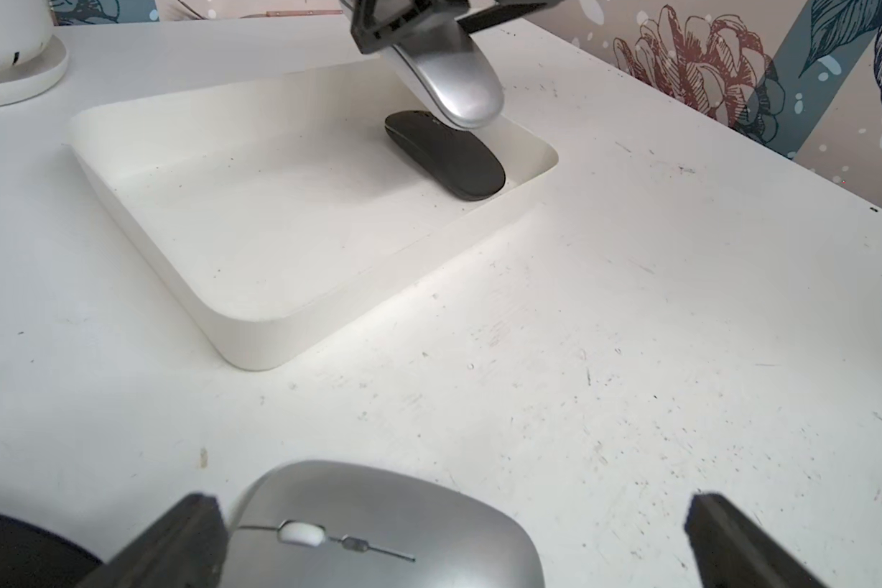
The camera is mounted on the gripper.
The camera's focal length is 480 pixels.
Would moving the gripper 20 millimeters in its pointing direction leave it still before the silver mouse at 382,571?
Yes.
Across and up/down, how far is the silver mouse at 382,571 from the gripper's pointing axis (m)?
left 0.025; down 0.072
